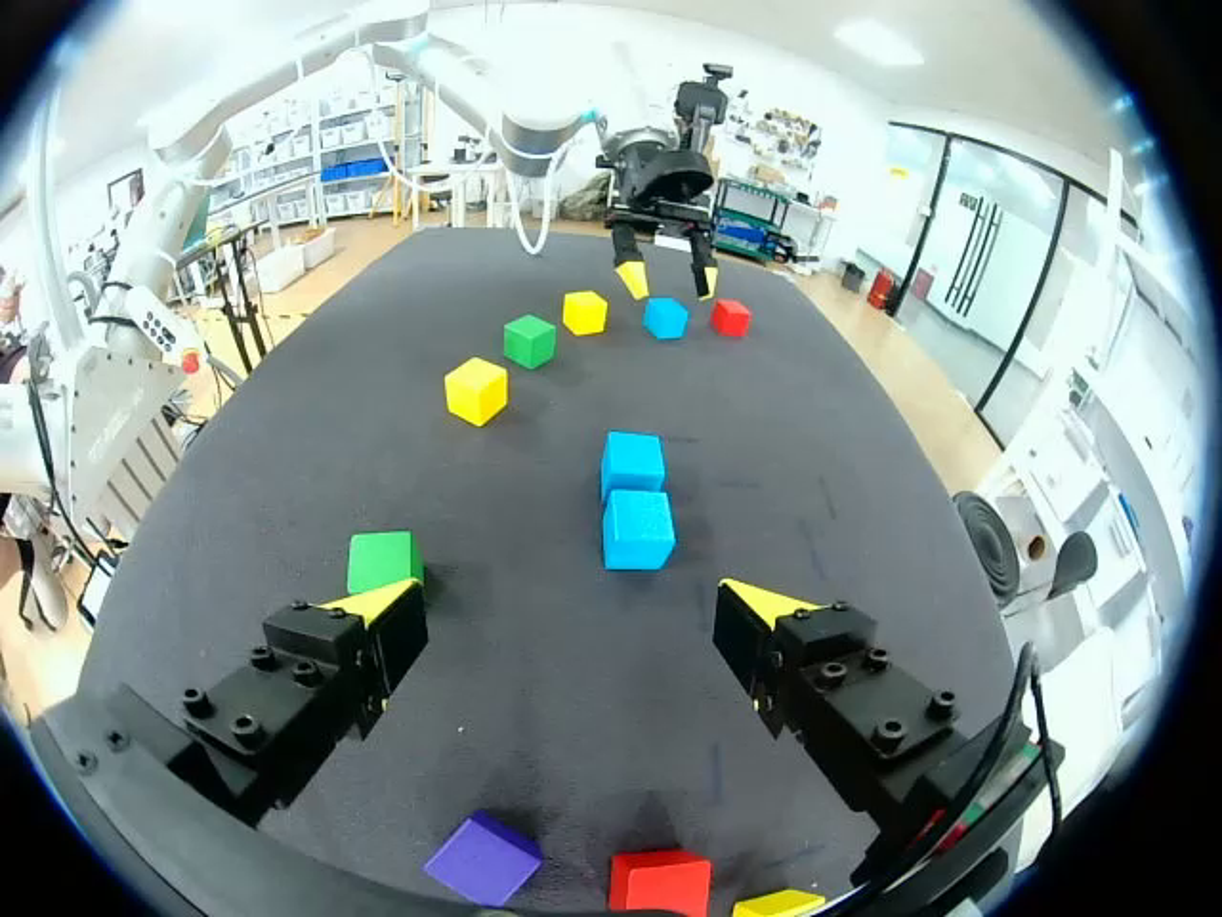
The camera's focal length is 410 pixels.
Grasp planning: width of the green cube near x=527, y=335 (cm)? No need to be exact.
4

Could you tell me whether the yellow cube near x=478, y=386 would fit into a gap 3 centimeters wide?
No.

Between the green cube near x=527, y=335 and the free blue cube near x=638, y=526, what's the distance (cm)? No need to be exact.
18

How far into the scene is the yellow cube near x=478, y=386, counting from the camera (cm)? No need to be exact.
25

